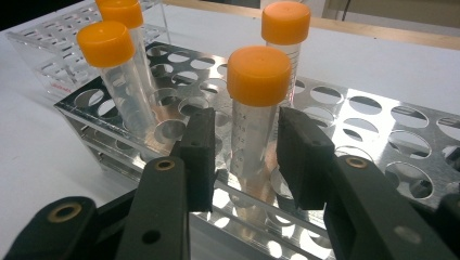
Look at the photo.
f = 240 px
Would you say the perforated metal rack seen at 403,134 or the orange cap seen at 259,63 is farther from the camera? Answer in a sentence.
Of the perforated metal rack seen at 403,134 and the orange cap seen at 259,63, the one farther from the camera is the perforated metal rack.
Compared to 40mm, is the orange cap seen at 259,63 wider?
no
